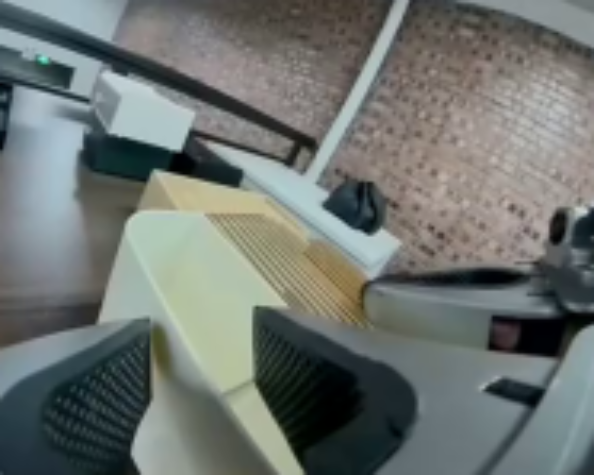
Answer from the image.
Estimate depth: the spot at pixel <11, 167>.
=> About 25.3 centimetres.
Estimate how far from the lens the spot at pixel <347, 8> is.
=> About 189.4 centimetres.
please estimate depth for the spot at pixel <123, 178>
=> About 43.1 centimetres.
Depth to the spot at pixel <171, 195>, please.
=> About 31.5 centimetres.
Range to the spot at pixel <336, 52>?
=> About 200.7 centimetres.
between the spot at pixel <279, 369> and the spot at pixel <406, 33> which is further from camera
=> The spot at pixel <406, 33>.
